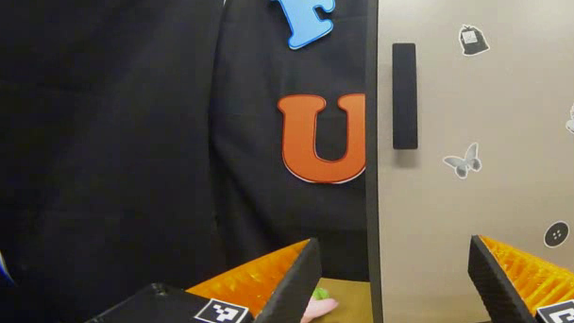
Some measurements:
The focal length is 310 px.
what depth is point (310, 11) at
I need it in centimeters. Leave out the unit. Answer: 87.9
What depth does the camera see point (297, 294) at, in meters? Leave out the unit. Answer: 0.125
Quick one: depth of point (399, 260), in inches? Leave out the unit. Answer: 12.6
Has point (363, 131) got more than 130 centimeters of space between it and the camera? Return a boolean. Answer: False
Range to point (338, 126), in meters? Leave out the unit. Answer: 0.823
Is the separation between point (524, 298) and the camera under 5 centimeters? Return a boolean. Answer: False
